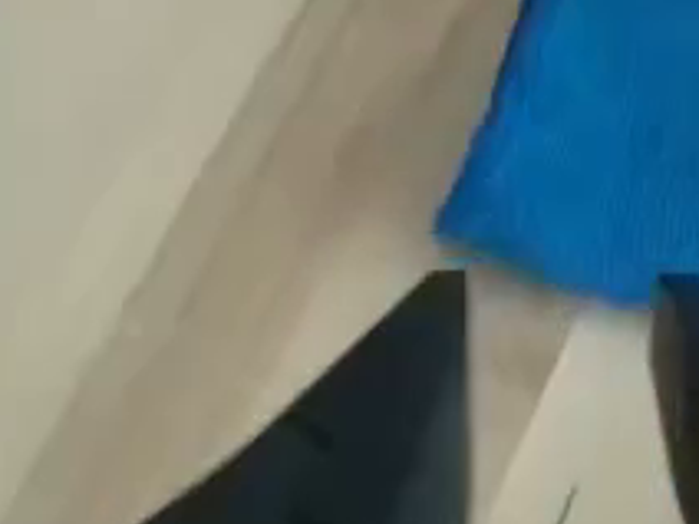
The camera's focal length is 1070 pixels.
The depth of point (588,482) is 0.187 m.
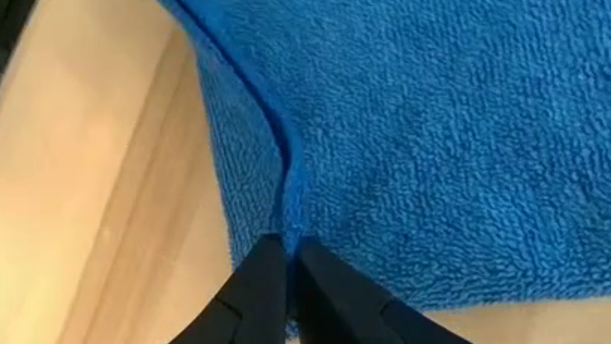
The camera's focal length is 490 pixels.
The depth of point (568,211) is 0.116 m.
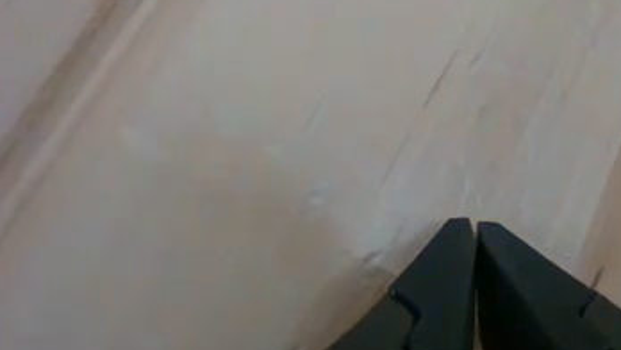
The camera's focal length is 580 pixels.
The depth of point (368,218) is 0.107 m.
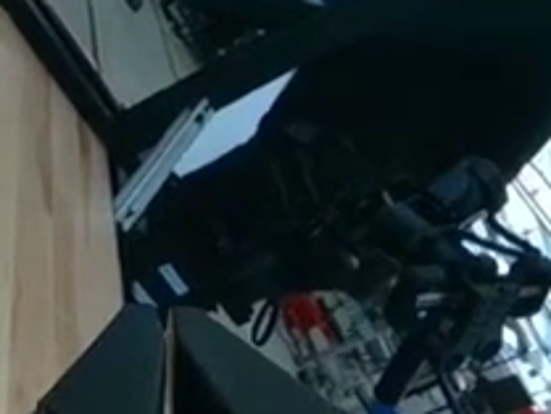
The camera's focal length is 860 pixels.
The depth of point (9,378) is 0.319 m.
